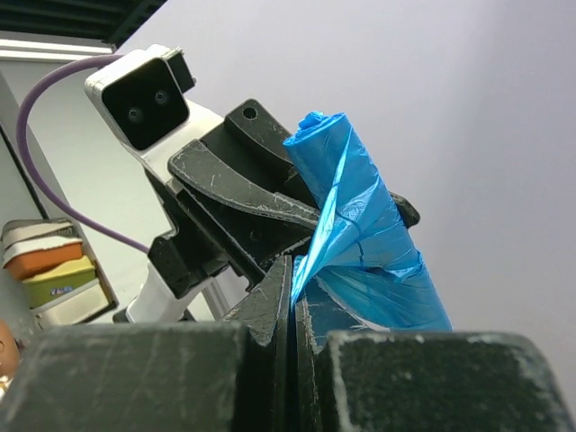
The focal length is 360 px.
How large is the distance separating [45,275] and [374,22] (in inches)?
80.11

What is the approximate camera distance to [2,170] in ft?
6.33

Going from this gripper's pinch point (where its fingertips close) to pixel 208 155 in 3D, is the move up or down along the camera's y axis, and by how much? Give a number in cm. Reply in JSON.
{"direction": "up", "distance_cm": 5.2}

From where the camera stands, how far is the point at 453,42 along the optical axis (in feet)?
1.51

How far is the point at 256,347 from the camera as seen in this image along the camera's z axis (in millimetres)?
40

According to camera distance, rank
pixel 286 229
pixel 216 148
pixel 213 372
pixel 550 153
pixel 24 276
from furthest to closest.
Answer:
pixel 24 276 → pixel 550 153 → pixel 216 148 → pixel 286 229 → pixel 213 372

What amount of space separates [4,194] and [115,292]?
0.79m

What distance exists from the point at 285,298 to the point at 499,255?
1.709ft

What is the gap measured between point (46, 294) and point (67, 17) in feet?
5.35

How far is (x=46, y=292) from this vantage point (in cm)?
183.2

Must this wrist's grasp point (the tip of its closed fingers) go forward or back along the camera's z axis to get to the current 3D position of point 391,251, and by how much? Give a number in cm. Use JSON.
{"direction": "back", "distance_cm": 2.1}

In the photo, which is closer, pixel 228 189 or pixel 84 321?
pixel 228 189

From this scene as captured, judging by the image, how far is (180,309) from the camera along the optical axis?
1.363 feet

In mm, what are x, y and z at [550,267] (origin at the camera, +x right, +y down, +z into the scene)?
(358, 65, 491)

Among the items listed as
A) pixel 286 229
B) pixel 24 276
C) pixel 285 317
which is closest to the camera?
pixel 285 317

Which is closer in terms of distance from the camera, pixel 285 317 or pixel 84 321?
pixel 285 317

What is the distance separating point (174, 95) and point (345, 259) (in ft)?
0.46

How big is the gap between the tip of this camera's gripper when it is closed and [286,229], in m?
0.03

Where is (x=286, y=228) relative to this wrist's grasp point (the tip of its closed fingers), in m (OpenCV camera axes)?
(-0.003, -0.015, 0.024)

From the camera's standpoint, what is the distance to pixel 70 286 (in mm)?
1913

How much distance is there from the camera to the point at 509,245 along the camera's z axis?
19.97 inches

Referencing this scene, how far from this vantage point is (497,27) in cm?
43.3

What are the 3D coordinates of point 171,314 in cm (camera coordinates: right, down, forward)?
(-15.0, 11.3, 42.6)

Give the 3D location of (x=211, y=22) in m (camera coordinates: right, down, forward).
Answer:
(-0.150, -0.353, 0.624)

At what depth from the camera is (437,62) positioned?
47.7 centimetres

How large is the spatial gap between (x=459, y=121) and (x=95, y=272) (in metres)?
2.12

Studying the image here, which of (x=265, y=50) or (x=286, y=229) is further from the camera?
(x=265, y=50)
